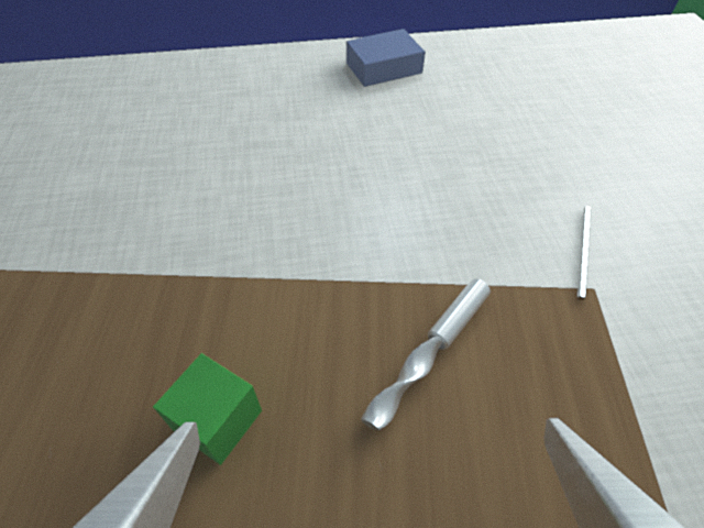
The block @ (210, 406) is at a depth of 21 centimeters.
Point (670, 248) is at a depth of 31 centimeters.
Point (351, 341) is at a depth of 27 centimeters.
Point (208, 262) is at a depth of 30 centimeters.
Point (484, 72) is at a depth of 43 centimeters.
